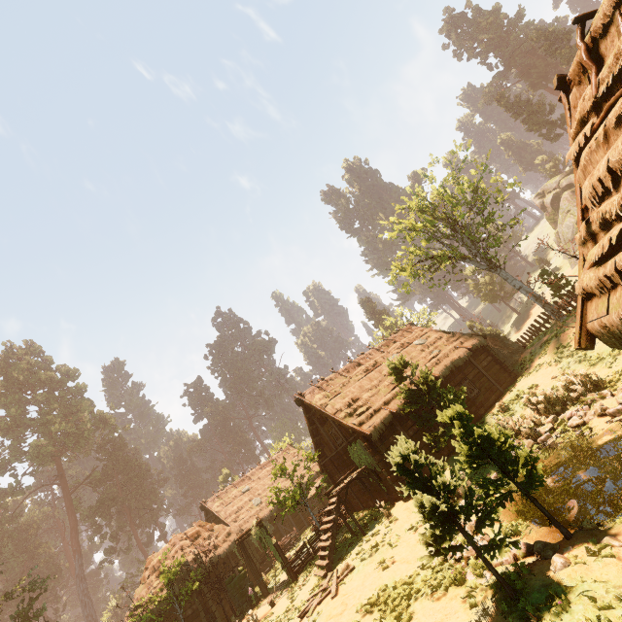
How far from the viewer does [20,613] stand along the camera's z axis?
22.7 meters

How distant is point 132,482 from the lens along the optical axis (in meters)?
53.0

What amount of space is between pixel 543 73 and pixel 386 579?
83.8 meters

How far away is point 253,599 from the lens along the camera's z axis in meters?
18.6

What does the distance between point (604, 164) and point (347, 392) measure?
1640 centimetres

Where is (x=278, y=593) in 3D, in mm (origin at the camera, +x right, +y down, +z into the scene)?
(-1767, 15319, 16875)

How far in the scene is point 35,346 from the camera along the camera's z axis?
62.0 m

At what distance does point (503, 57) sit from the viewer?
6069 centimetres

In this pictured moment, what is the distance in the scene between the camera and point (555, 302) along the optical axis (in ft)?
77.0

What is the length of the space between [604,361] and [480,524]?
12735mm

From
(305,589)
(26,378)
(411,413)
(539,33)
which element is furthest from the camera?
(26,378)

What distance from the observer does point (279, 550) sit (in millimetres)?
17500

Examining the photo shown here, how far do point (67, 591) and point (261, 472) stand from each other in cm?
6973

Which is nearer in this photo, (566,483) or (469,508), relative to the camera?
(469,508)

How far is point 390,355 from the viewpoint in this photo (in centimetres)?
2314

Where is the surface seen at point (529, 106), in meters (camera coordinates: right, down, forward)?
(35.21, -33.01, 50.19)

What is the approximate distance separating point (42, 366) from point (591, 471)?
7790 cm

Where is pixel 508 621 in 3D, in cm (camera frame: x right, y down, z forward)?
(390, 612, 613)

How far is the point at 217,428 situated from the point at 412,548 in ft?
218

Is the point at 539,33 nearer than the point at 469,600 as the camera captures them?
No

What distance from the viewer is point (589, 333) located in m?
6.33

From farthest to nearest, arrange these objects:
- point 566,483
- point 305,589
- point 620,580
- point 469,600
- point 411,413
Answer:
point 411,413
point 305,589
point 566,483
point 469,600
point 620,580

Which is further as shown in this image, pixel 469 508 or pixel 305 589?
pixel 305 589
